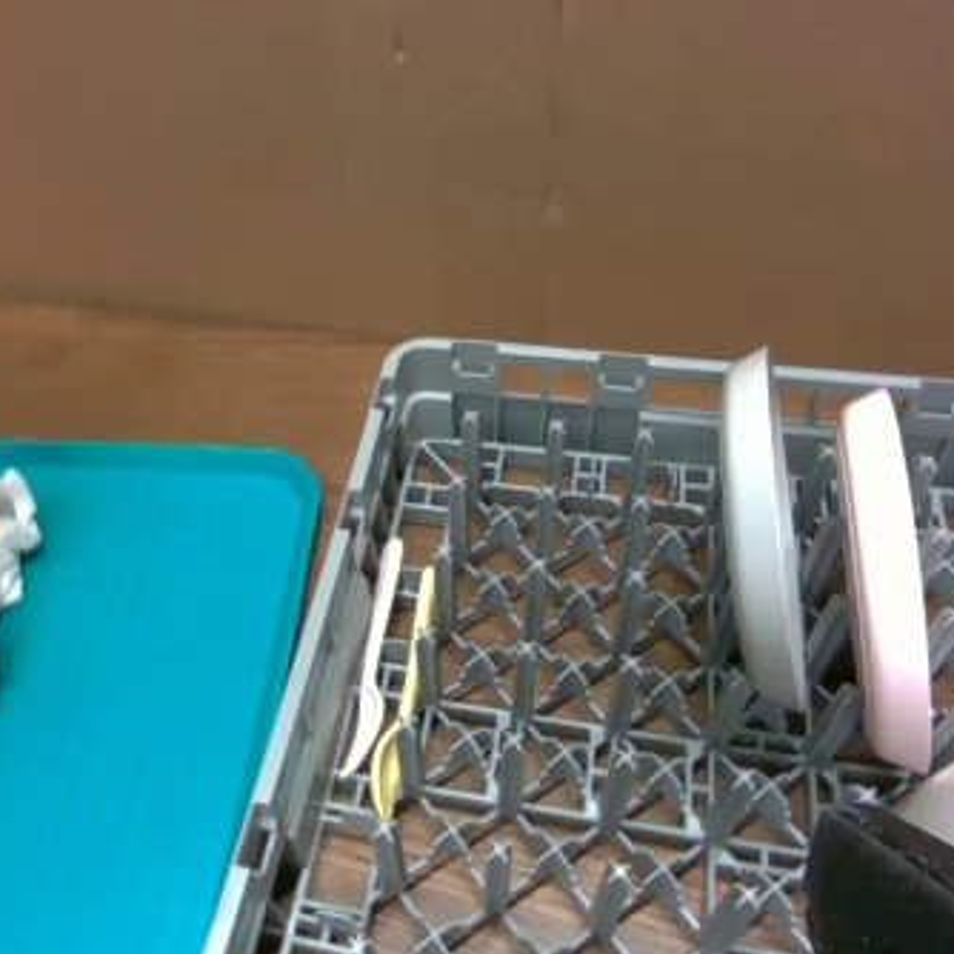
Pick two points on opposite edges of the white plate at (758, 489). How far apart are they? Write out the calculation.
Real size: about 15.7 cm
Edges: (742, 360), (778, 701)
Apparent size = sqrt((778 - 742)^2 + (701 - 360)^2) = 343 px
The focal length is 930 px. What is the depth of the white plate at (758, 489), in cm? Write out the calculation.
Distance = focal length * real size / apparent size = 930 * 15.7 / 343 = 42.6 cm
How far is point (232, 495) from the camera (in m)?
0.67
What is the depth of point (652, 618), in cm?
56.6
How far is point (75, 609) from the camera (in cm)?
62.2
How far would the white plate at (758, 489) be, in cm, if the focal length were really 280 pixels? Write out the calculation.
Distance = focal length * real size / apparent size = 280 * 15.7 / 343 = 12.8 cm
